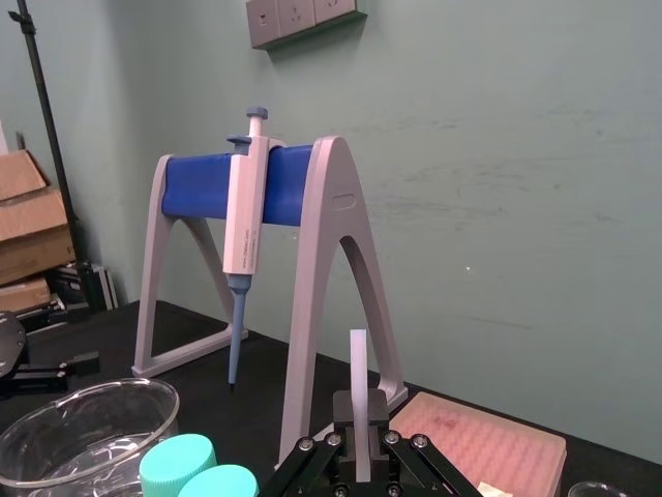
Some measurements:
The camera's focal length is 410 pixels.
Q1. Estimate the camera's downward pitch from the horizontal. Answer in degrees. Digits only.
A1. 12

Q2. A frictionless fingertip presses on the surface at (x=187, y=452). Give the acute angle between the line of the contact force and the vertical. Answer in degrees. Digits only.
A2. 3

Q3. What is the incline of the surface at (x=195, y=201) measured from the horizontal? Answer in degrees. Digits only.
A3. 76

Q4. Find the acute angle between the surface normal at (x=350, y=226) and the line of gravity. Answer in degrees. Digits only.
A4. 90

